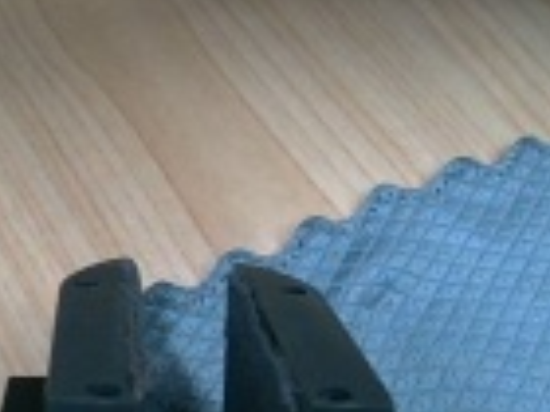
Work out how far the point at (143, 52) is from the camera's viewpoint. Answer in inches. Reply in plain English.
The point at (143, 52) lies at roughly 6 in from the camera.
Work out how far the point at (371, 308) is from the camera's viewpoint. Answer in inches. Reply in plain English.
The point at (371, 308) lies at roughly 5 in from the camera.
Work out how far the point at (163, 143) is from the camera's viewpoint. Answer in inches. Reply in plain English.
The point at (163, 143) lies at roughly 5 in from the camera.
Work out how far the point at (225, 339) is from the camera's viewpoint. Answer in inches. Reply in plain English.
The point at (225, 339) lies at roughly 4 in from the camera.
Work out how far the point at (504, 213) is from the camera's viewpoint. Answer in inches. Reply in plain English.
The point at (504, 213) lies at roughly 6 in from the camera.
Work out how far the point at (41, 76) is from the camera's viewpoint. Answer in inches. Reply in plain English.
The point at (41, 76) lies at roughly 5 in from the camera.
